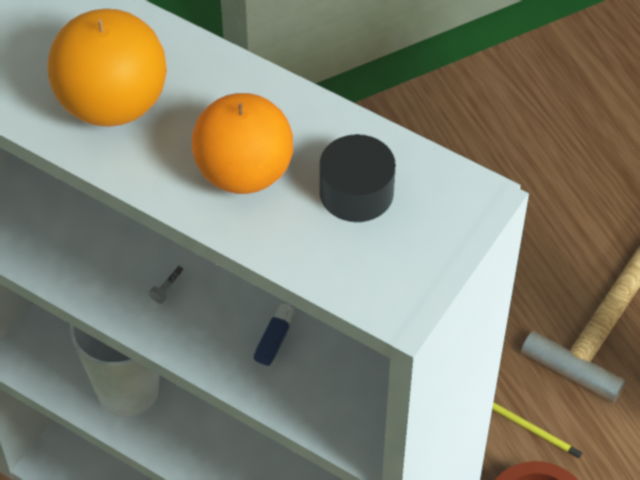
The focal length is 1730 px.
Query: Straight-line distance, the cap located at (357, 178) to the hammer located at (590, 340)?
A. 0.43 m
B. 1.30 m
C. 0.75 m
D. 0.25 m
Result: C
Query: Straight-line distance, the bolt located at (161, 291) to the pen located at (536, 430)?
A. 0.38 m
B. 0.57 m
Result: B
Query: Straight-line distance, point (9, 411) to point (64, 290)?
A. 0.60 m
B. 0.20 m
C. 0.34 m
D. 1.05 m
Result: C
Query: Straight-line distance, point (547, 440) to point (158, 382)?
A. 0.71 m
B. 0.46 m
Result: B
